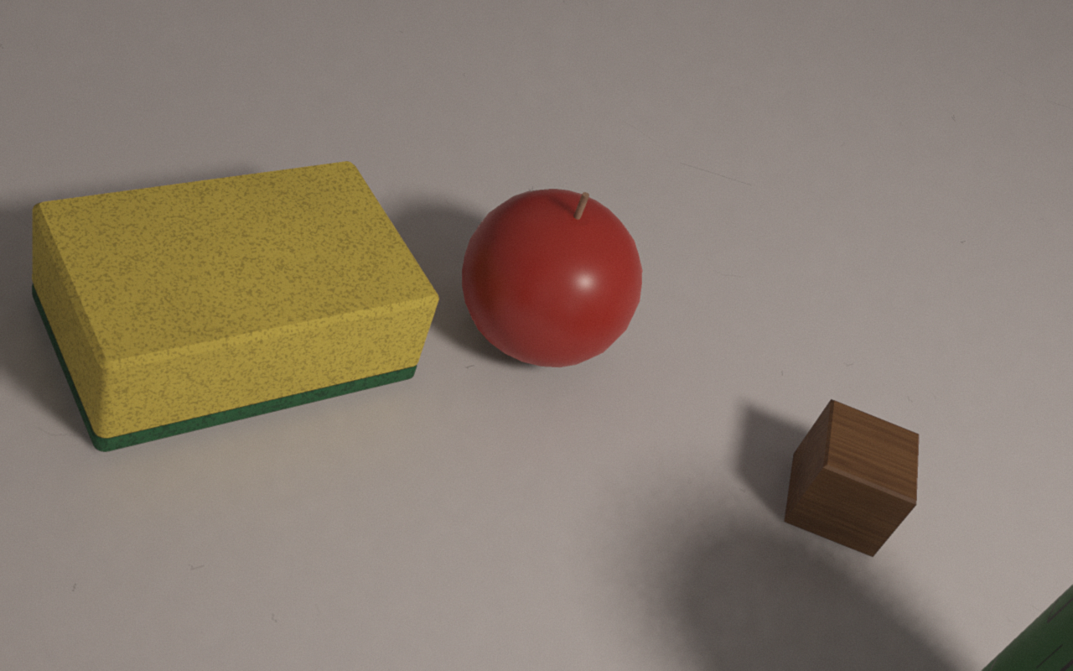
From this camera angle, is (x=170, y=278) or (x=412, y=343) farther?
(x=412, y=343)

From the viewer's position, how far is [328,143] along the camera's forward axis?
0.516 metres

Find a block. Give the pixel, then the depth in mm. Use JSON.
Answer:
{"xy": [853, 478], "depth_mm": 422}

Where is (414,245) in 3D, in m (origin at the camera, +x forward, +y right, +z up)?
(0.489, -0.047, 0.035)

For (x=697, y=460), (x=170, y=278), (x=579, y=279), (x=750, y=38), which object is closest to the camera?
(x=170, y=278)

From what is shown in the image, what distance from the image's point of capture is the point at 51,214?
0.390 meters

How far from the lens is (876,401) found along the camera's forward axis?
0.503 metres

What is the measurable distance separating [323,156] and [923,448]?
10.37 inches

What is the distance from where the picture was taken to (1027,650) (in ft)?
1.083

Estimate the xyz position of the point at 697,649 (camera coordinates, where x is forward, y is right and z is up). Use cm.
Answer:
(39.8, 5.0, -9.9)

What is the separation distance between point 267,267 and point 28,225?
10.1cm

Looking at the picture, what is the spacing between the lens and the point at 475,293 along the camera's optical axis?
1.430 ft

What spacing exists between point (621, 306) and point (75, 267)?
6.94 inches

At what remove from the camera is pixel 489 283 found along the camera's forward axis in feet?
1.407

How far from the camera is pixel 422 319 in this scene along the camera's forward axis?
0.417 meters

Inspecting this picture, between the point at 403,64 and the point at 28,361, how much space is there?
0.773 feet

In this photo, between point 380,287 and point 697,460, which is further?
point 697,460

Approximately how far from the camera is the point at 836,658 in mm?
410
